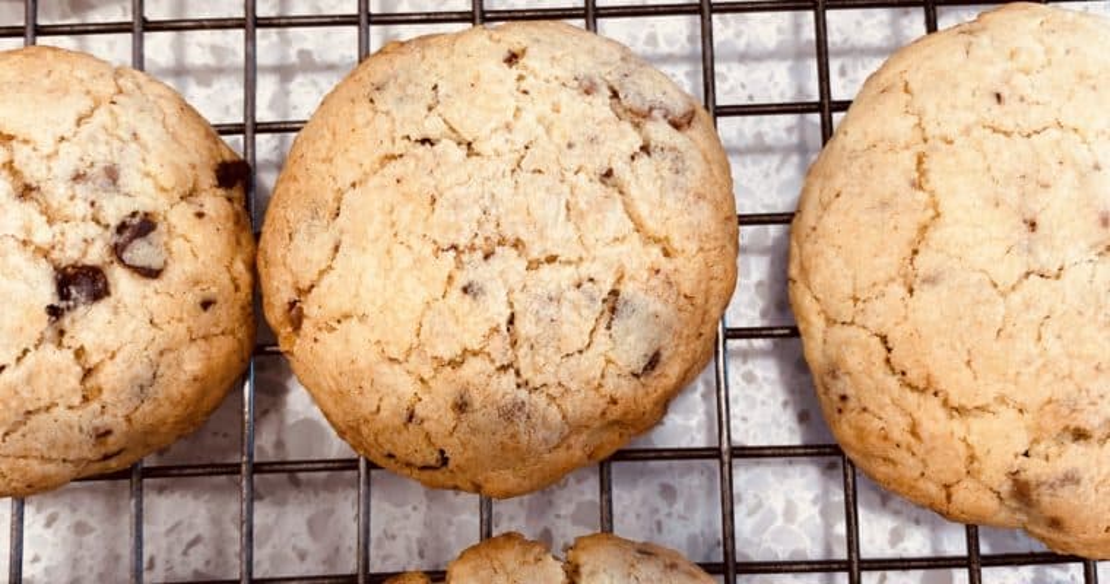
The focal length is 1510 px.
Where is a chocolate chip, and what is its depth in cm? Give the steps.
Pixel: (139, 246)
Edge pixels: (129, 215), (151, 276)
Span in the image = √((151 - 129)² + (276 - 215)²) = 65 px
Actual span ≈ 1.0 cm
Distance from the camera = focal length × actual span / span in the image = 1510 × 1.0 / 65 = 23.2 cm
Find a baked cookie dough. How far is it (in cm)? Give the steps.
Pixel: (500, 254)
Edge pixels: (320, 403), (688, 97)
Span in the image = √((688 - 320)² + (403 - 97)²) = 479 px
Actual span ≈ 7.4 cm
Distance from the camera = focal length × actual span / span in the image = 1510 × 7.4 / 479 = 23.3 cm
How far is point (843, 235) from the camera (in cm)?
23.8
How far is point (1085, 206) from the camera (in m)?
0.227
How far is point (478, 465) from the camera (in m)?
0.234
